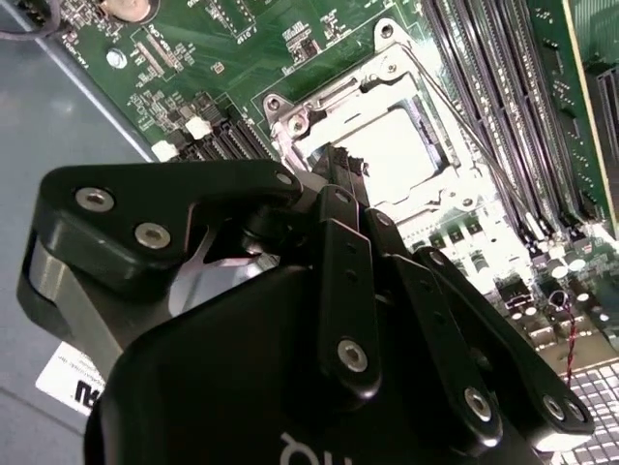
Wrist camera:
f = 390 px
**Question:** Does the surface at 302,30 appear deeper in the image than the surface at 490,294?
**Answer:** No.

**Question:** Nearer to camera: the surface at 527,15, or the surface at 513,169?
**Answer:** The surface at 527,15.

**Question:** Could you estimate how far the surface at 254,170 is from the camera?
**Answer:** 11.3 centimetres.

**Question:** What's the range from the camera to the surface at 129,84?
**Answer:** 17.0 centimetres.

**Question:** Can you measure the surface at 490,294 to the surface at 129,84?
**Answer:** 22.8 centimetres.

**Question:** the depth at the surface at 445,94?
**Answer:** 16.5 centimetres.

